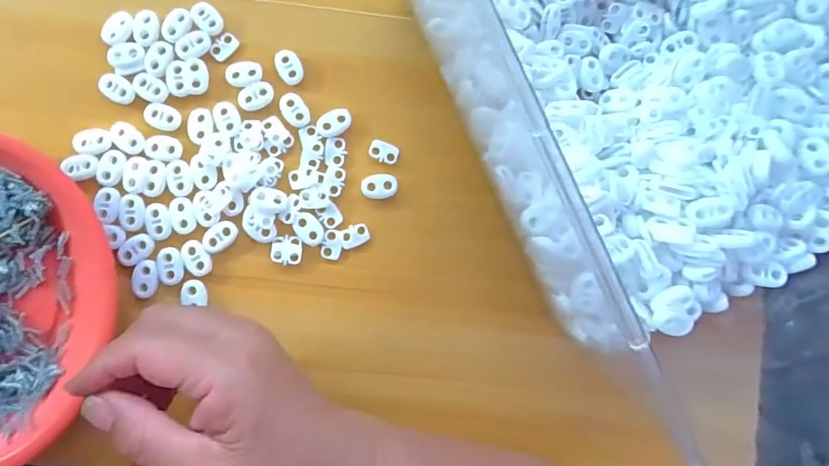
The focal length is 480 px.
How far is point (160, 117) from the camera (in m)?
0.290
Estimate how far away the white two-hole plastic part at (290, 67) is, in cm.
30.0
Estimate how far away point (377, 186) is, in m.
0.295
